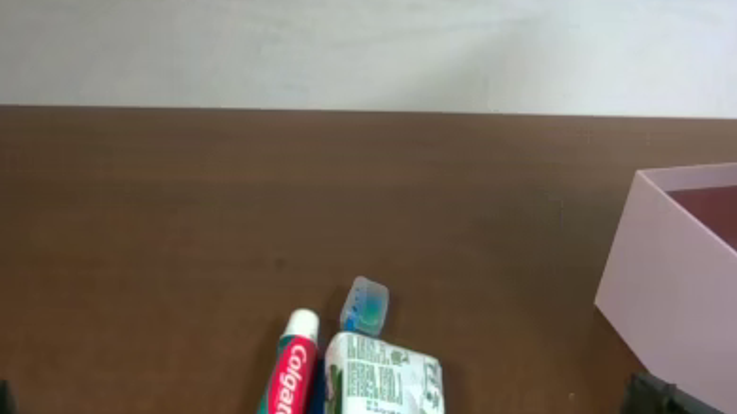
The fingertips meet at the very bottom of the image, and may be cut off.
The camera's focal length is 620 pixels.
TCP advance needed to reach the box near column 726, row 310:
5.5in
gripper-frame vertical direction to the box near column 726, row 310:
Down
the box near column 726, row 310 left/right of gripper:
Right
